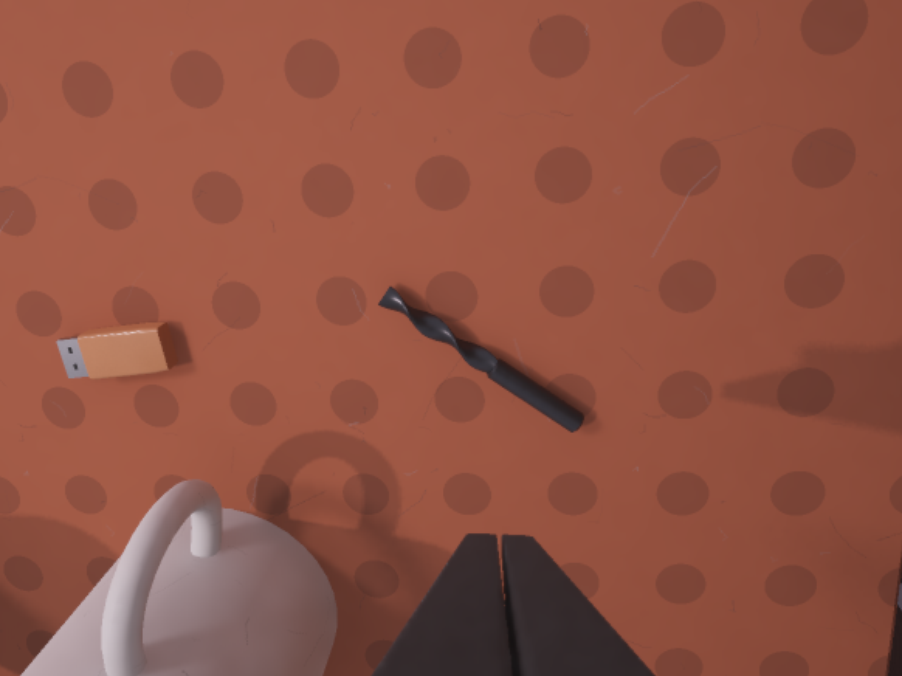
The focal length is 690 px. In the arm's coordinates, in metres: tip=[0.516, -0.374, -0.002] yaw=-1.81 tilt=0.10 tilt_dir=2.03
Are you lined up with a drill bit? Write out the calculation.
Drill bit: pixel (488, 365)
Going straight down, the gripper lands at: (507, 385)
Offset right in the image ≈ -0.006 m
Offset up in the image ≈ 0.006 m
Image right, in the arm's axes = (cos(yaw), sin(yaw)) = (cos(-1.81), sin(-1.81)) = (-0.237, -0.972)
Image up, in the arm's axes = (-sin(yaw), cos(yaw)) = (0.972, -0.237)
Move = offset right * image right + offset up * image up = -0.006 * (-0.237, -0.972) + 0.006 * (0.972, -0.237) = (0.007, 0.004) m
New position = tip + move = (0.516, -0.374) + (0.007, 0.004) = (0.523, -0.370) m
Length of the move = sqrt(0.007^2 + 0.004^2) = 0.008 m
Lined up (within 0.02 m)? 0.008 < 0.02, so yes
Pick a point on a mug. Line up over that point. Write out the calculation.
Mug: pixel (202, 617)
Going straight down, the gripper lands at: (507, 385)
Offset right in the image ≈ -0.086 m
Offset up in the image ≈ -0.063 m
Image right, in the arm's axes = (cos(yaw), sin(yaw)) = (cos(-1.81), sin(-1.81)) = (-0.237, -0.972)
Image up, in the arm's axes = (-sin(yaw), cos(yaw)) = (0.972, -0.237)
Move = offset right * image right + offset up * image up = -0.086 * (-0.237, -0.972) + (-0.063) * (0.972, -0.237) = (-0.041, 0.099) m
New position = tip + move = (0.516, -0.374) + (-0.041, 0.099) = (0.475, -0.275) m
Length of the move = sqrt((-0.041)^2 + 0.099^2) = 0.107 m
Lined up already (within 0.02 m)? 0.107 >= 0.02, so no
